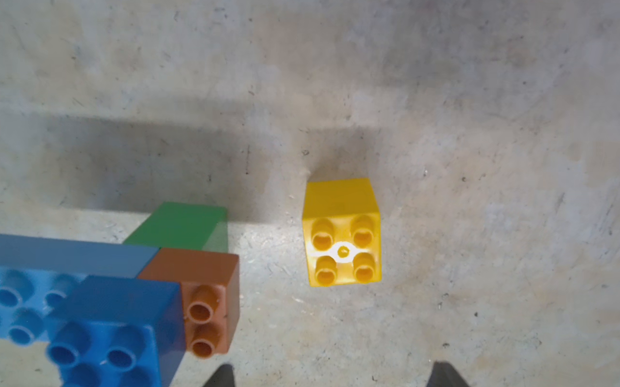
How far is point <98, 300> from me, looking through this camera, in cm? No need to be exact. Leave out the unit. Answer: 11
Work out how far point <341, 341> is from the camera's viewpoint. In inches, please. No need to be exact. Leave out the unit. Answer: 8
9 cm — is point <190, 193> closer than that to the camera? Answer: No.
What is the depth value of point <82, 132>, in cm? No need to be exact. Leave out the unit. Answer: 16
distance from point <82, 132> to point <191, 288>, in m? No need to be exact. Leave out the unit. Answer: 0.10
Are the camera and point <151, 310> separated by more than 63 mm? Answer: Yes.
